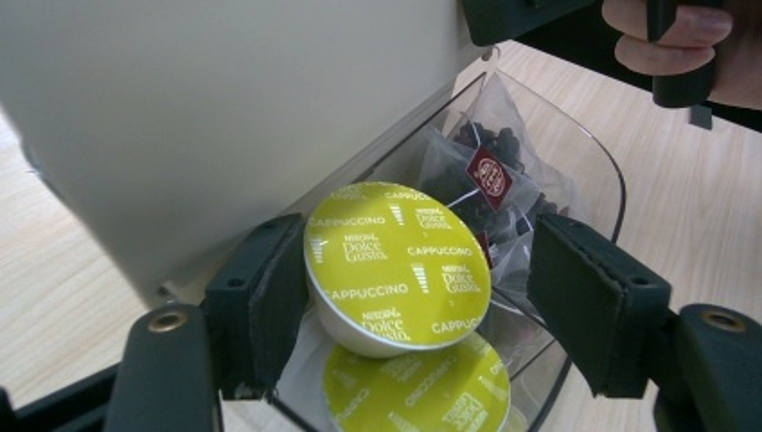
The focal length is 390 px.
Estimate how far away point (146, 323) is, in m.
0.061
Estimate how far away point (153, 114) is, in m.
0.064
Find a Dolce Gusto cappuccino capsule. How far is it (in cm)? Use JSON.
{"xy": [398, 269], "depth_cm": 11.0}
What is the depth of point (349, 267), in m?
0.097
